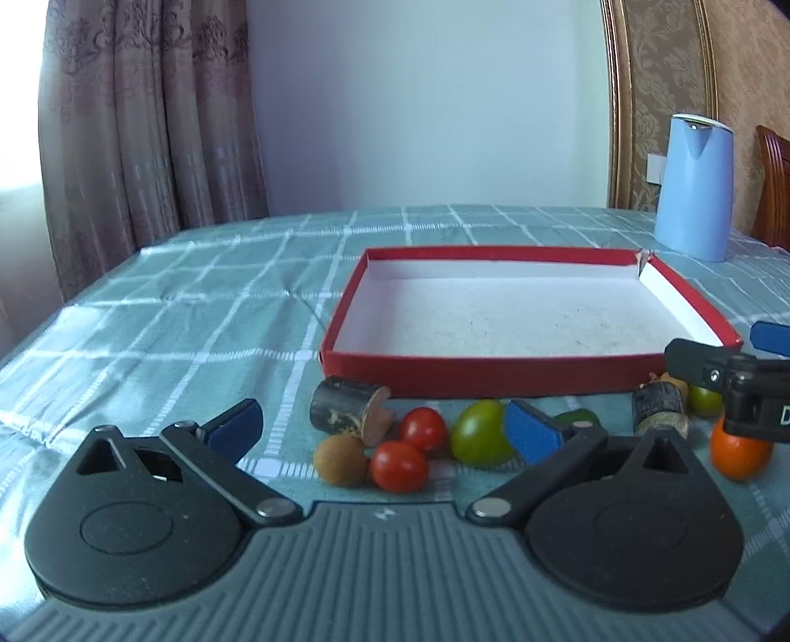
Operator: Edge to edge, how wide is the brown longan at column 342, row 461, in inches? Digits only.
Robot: 1.0
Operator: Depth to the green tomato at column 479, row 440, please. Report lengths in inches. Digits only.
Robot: 6.4
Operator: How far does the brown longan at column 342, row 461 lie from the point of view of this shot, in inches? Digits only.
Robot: 6.3
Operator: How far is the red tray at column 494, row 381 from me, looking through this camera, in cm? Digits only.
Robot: 21.0
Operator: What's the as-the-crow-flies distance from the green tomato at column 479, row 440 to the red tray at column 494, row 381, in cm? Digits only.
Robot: 5.6
